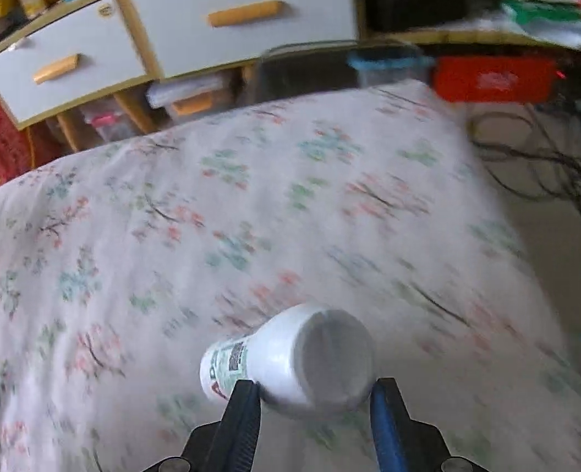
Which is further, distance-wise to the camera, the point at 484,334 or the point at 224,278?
the point at 224,278

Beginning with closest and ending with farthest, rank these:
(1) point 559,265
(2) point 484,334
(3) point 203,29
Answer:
(2) point 484,334
(1) point 559,265
(3) point 203,29

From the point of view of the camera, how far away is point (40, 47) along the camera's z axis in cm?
61.6

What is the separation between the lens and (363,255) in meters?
0.232

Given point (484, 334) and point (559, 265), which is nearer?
point (484, 334)

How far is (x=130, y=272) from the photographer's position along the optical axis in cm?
26.3

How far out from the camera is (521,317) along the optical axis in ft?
0.615

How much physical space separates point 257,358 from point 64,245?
0.260 meters

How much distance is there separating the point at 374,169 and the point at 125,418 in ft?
0.761

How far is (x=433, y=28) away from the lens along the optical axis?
621mm

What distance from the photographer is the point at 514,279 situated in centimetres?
20.2

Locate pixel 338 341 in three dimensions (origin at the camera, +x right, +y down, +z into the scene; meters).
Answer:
(0.013, 0.030, 0.108)

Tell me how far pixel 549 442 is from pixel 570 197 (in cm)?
63.5

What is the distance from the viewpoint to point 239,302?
23.1 cm

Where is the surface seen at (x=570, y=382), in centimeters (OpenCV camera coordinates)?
(15.0, 7.5, 15.9)

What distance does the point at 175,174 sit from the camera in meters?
0.313

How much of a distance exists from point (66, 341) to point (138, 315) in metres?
0.063

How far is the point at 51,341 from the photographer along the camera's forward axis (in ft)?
0.791

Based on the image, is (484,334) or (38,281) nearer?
(484,334)

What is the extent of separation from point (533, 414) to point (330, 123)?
256 mm

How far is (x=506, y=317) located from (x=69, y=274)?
0.308m

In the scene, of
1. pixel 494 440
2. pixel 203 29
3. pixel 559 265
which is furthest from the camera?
pixel 203 29

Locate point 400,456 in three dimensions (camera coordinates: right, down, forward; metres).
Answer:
(0.024, 0.049, 0.075)
